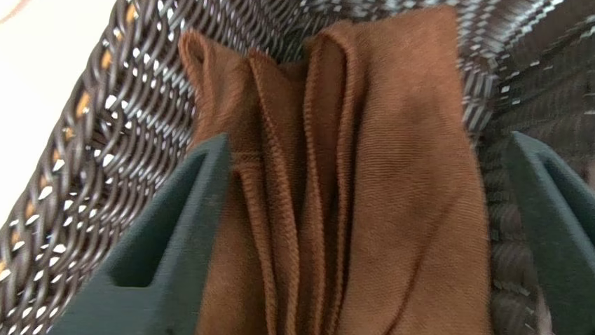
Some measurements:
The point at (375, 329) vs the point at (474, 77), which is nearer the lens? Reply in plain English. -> In the depth comparison of the point at (375, 329) and the point at (474, 77), the closer one is the point at (375, 329).
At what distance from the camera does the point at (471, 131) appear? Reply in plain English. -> The point at (471, 131) sits 27.8 centimetres from the camera.
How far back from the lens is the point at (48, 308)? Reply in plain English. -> The estimated depth of the point at (48, 308) from the camera is 20.4 centimetres.
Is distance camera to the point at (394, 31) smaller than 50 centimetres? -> Yes
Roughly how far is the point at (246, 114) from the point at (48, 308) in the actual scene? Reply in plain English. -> A straight line from the point at (246, 114) to the point at (48, 308) would be 12.8 centimetres long.
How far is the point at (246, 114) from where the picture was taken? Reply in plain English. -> The point at (246, 114) sits 24.7 centimetres from the camera.
